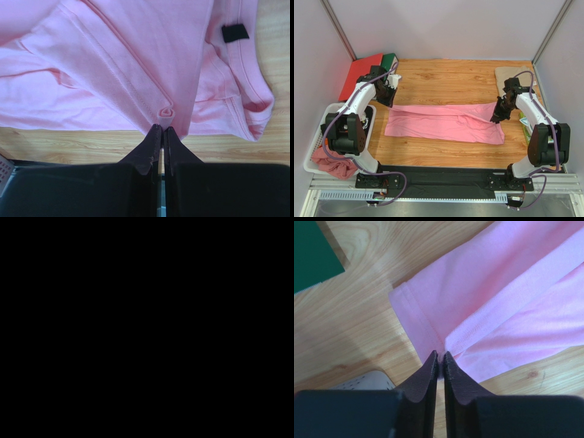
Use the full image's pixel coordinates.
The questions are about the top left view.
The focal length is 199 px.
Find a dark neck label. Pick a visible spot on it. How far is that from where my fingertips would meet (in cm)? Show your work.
Where the fingertips would meet: pixel (163, 129), depth ≈ 14.9 cm
Dark neck label: pixel (234, 33), depth ≈ 16.2 cm
Forward = object depth - fingertip depth = 16.2 - 14.9 = 1.3 cm
Right of the fingertips ≈ 5.9 cm
Down from the fingertips ≈ -7.7 cm
Distance = sqrt(forward^2 + right^2 + down^2) = sqrt(1.3^2 + 5.9^2 + (-7.7)^2) = 9.8 cm
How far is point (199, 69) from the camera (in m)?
0.192
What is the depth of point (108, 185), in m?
0.032
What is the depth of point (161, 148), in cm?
10.0
